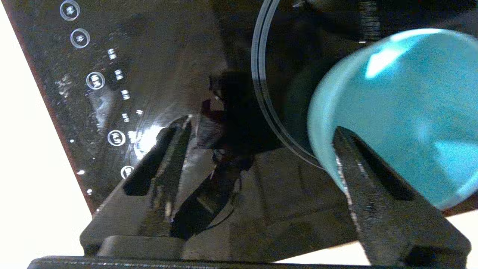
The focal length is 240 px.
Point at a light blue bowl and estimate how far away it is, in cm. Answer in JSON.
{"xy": [396, 112], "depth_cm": 18.7}
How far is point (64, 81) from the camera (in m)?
0.183
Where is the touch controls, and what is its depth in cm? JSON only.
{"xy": [95, 80], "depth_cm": 18.3}
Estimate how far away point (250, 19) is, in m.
0.179
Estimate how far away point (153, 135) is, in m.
0.194
